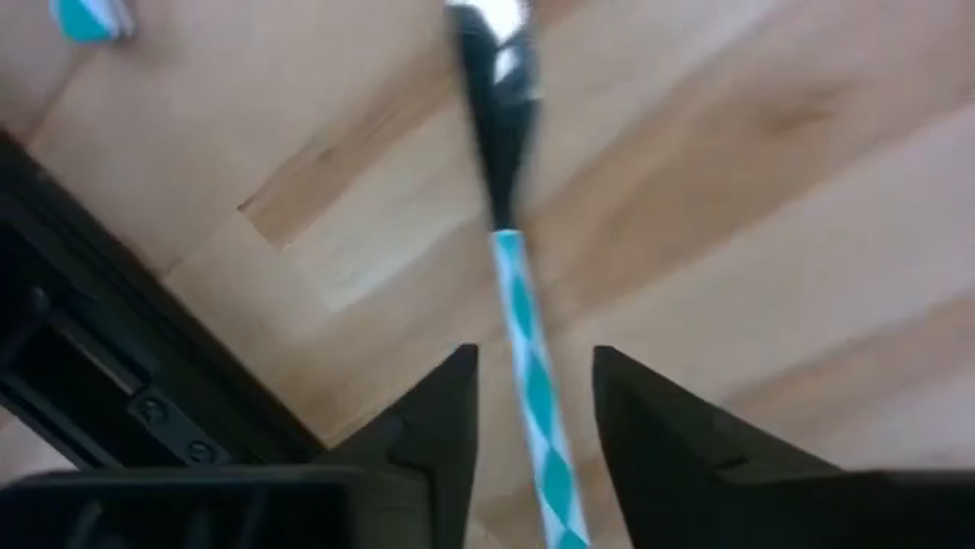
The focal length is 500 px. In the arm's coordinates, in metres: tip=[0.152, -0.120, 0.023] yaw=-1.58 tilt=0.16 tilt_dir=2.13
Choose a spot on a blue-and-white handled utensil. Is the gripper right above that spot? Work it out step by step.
Blue-and-white handled utensil: at (520, 311)
Spot straight below the gripper: (545, 293)
Gap right in the picture ~ -0.007 m
Gap up in the picture ~ -0.004 m
Picture right, in the arm's axes = (cos(yaw), sin(yaw)) = (cos(-1.58), sin(-1.58)) = (-0.009, -1.000)
Picture up, in the arm's axes = (-sin(yaw), cos(yaw)) = (1.000, -0.009)
Move = gap right * picture right + gap up * picture up = -0.007 * (-0.009, -1.000) + (-0.004) * (1.000, -0.009) = (-0.004, 0.007) m
Goal = tip + move = (0.152, -0.120) + (-0.004, 0.007) = (0.148, -0.113) m
Length of the move = sqrt((-0.004)**2 + 0.007**2) = 0.008 m
Lined up (within 0.02 m)? 0.008 < 0.02, so yes
